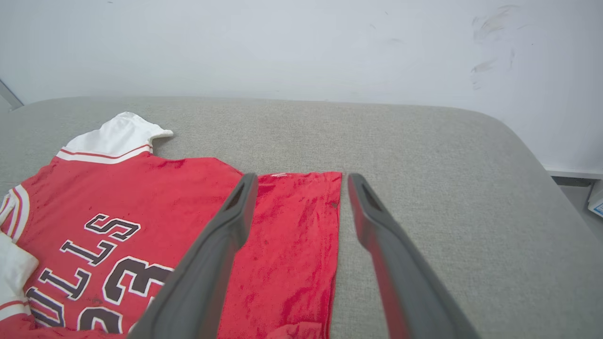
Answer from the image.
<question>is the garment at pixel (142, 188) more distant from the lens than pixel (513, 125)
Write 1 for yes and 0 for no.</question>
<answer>0</answer>
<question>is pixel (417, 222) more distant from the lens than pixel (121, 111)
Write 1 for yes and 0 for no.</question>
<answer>0</answer>
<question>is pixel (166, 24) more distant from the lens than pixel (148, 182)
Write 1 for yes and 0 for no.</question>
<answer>1</answer>
